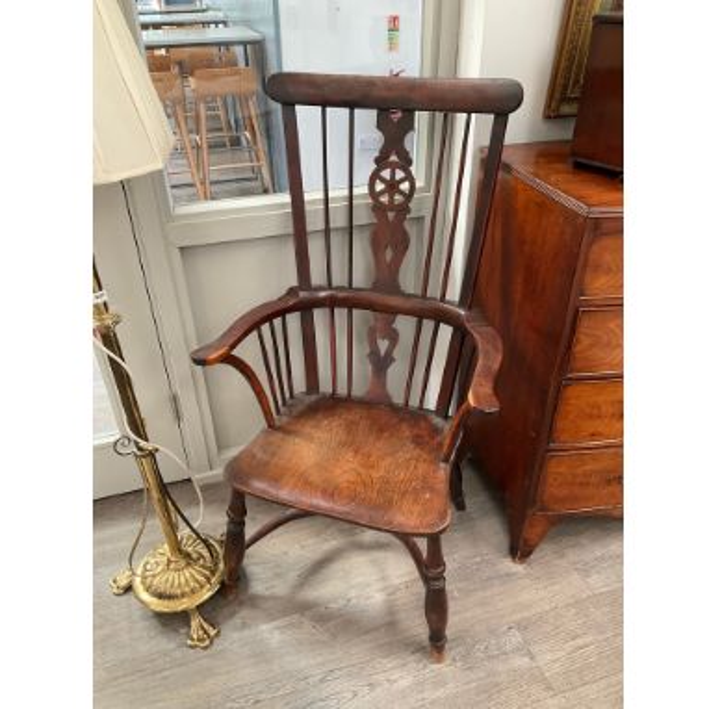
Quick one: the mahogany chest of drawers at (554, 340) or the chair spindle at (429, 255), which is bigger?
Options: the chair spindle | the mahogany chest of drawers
the mahogany chest of drawers
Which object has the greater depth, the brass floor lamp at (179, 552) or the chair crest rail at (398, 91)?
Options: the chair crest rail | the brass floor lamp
the brass floor lamp
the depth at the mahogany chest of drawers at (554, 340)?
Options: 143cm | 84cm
143cm
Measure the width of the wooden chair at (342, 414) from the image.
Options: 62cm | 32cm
62cm
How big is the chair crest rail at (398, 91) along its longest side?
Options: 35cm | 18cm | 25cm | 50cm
50cm
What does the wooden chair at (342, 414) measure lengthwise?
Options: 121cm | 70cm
121cm
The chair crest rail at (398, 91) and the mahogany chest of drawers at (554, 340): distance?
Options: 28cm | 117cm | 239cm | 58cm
58cm
